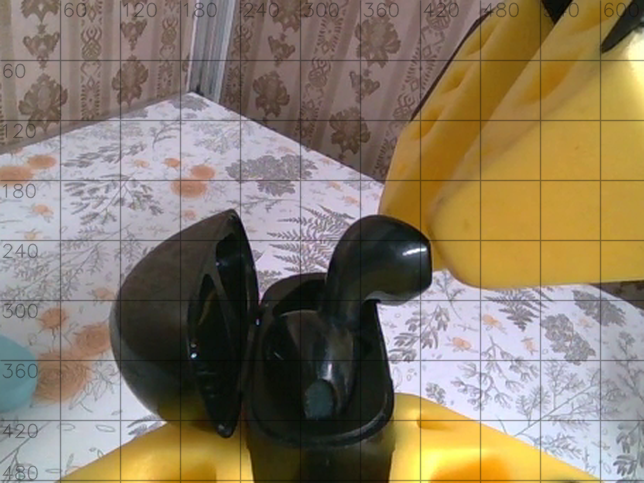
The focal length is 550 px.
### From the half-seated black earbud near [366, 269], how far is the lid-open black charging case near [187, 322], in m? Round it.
0.03 m

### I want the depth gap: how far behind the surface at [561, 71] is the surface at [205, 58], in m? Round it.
0.77 m

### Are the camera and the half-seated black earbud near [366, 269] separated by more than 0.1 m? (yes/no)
No

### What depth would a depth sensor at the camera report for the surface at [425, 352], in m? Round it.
0.51 m

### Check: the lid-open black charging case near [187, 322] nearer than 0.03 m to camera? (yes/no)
No

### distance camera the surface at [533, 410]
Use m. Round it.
0.48 m

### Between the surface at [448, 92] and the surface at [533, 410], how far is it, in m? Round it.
0.43 m

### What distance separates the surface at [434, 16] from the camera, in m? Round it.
0.69 m

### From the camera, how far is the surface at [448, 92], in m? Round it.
0.12 m

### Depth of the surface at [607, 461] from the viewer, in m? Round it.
0.46 m

